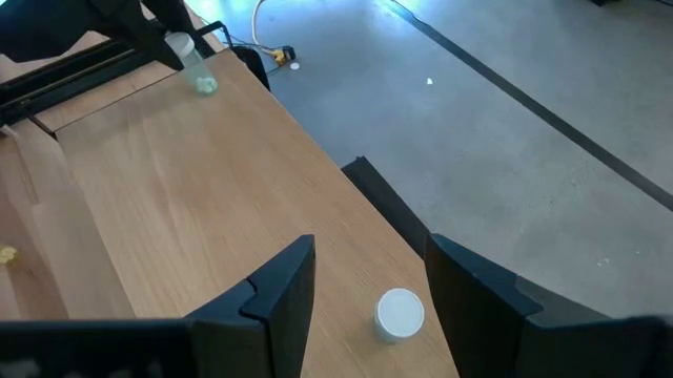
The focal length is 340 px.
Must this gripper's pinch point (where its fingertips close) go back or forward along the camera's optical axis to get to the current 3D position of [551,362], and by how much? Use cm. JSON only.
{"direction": "back", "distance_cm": 5.7}

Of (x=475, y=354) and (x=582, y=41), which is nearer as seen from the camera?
(x=475, y=354)

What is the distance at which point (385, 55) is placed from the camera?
1.89 meters

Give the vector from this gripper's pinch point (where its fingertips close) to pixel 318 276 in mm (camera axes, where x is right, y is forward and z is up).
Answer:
(-30, 154, -49)

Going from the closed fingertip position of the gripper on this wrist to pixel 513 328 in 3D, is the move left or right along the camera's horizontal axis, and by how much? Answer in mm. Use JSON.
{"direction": "right", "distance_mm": 20}

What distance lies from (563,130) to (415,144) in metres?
0.71

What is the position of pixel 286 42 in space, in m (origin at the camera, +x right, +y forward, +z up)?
(-0.323, 1.950, 0.844)

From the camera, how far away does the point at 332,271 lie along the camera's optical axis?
10.45 inches

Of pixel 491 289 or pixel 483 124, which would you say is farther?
pixel 483 124

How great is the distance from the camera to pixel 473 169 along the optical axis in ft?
4.97

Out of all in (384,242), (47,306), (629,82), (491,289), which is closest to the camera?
(491,289)

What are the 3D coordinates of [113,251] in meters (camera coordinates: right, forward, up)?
(-0.186, 0.273, -0.050)

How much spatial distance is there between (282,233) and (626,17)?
2671 millimetres

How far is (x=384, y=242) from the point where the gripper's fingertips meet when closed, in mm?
171

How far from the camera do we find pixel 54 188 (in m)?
0.47

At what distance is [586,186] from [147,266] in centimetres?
169.9

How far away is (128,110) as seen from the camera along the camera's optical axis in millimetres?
349

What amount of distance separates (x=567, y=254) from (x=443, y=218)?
0.49 m

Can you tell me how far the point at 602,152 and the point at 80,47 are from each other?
190.6 cm

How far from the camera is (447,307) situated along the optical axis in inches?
3.49

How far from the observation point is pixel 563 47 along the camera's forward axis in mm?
1890

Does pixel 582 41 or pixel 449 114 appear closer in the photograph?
pixel 449 114

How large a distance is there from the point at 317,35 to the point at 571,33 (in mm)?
1471

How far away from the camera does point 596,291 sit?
1.25m

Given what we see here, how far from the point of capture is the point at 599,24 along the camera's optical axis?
6.499 feet

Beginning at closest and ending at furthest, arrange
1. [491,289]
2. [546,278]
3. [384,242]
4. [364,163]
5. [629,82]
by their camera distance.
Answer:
1. [491,289]
2. [384,242]
3. [364,163]
4. [546,278]
5. [629,82]

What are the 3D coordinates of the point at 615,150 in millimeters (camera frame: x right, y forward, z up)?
(1251, 1547, 178)
